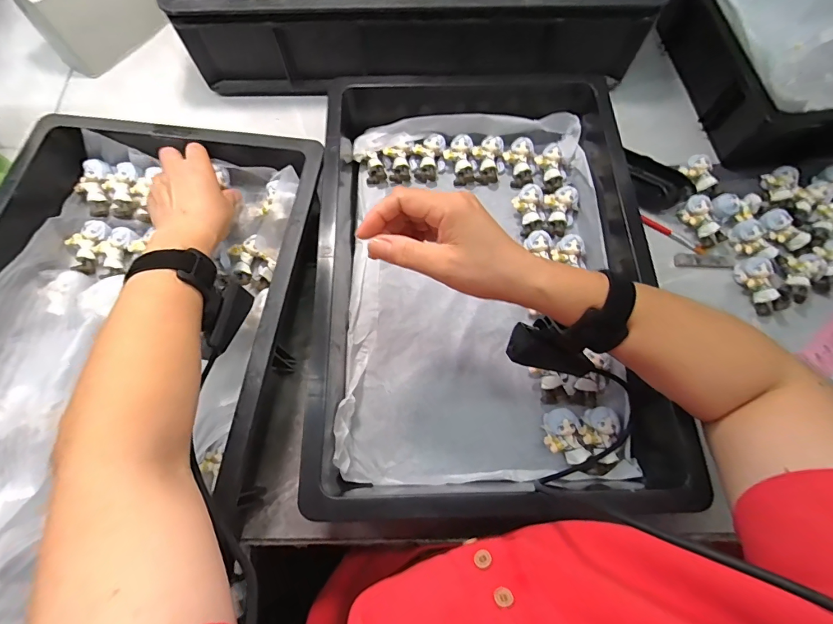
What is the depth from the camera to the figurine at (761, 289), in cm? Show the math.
Edges: (746, 258), (778, 311)
Physical span across the line of sight: about 6.6 cm
Span in the image = sqrt((778 - 746)^2 + (311 - 258)^2) = 62 px
Focal length: about 390 px
Depth = focal length * physical span / span in the image = 390 * 6.6 / 62 = 41.5 cm
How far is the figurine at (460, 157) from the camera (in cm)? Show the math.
Edges: (457, 135), (460, 186)
Physical span across the line of sight: about 6.4 cm
Span in the image = sqrt((460 - 457)^2 + (186 - 135)^2) = 51 px
Depth = focal length * physical span / span in the image = 390 * 6.4 / 51 = 48.9 cm
